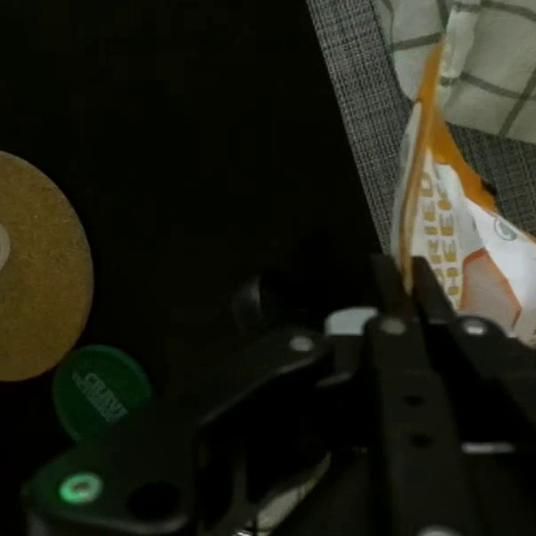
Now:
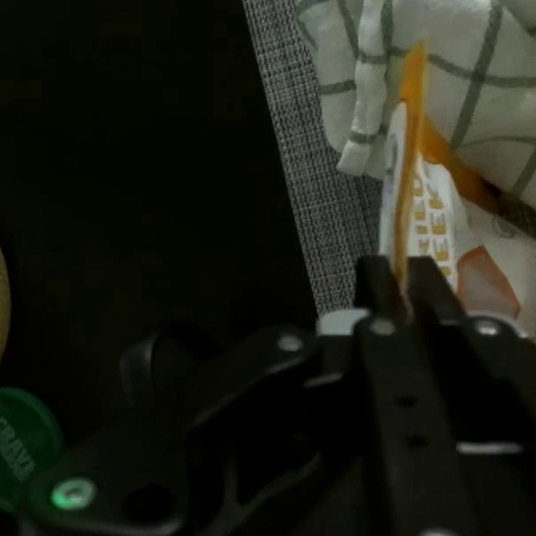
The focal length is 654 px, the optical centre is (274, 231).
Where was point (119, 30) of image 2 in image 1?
[185, 15]
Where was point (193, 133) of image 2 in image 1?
[261, 103]
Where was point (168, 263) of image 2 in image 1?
[242, 221]
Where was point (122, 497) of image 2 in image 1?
on the gripper
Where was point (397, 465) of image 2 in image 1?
on the gripper
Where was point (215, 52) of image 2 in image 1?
[277, 29]
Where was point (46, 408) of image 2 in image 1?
[134, 359]
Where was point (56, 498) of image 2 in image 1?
on the gripper
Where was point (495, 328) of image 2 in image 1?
on the gripper
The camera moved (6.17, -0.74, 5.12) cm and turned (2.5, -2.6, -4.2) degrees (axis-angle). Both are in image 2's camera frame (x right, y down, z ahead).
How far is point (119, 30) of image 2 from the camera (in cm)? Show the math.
In image 1: (185, 15)
Lens distortion: small
Corrected for the turn = (185, 15) rotated by (-2.5, 2.6, 4.2) degrees = (231, 42)
Disparity in x = 231 − 119 = 112 px
Pixels from centre = 231 − 274 = -43 px
Depth = (focal length × move right − pixels from centre × move ahead) / disparity = (654 × 6.17 − (-43) × 5.12) / 112 = (4035.18 − (-220.16)) / 112 = 4255.34 / 112 = 38.0 cm
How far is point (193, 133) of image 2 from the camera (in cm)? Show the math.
In image 1: (261, 103)
Lens distortion: small
Corrected for the turn = (261, 103) rotated by (-2.5, 2.6, 4.2) degrees = (299, 133)
Disparity in x = 299 − 193 = 106 px
Pixels from centre = 299 − 274 = 25 px
Depth = (focal length × move right − pixels from centre × move ahead) / disparity = (654 × 6.17 − 25 × 5.12) / 106 = (4035.18 − 128) / 106 = 3907.18 / 106 = 36.9 cm
